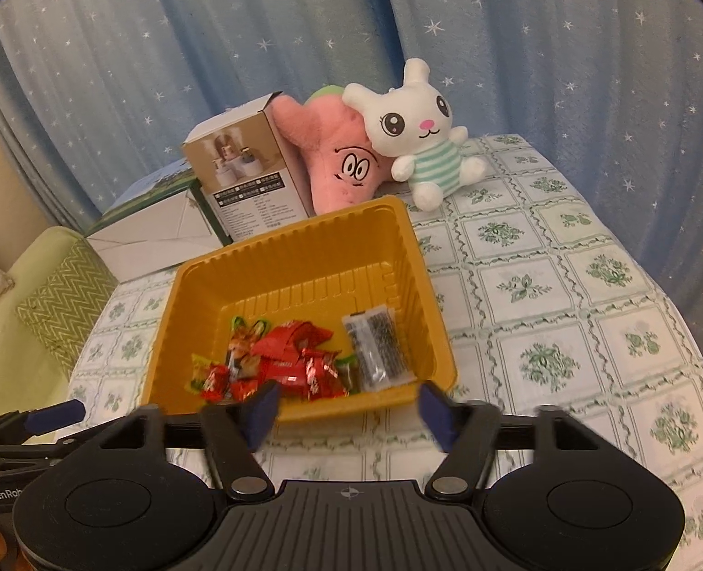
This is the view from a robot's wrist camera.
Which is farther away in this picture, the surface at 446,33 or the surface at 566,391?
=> My answer is the surface at 446,33.
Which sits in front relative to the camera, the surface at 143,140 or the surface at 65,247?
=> The surface at 143,140 is nearer the lens.
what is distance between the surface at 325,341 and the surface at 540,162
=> roughly 422 millimeters
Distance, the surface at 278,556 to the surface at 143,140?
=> That's roughly 1039 millimeters.
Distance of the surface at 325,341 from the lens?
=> It's 326 millimeters away.
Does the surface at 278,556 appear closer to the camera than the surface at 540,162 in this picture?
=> yes
